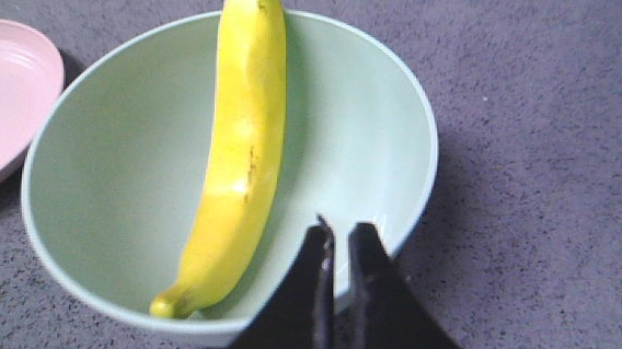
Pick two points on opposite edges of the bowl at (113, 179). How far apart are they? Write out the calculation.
Real span ~ 18.6 cm
Edges: (29, 235), (431, 112)
Span in the image = sqrt((431 - 29)**2 + (235 - 112)**2) = 420 px
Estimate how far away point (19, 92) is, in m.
0.41
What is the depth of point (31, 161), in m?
0.25
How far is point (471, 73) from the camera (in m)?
0.42
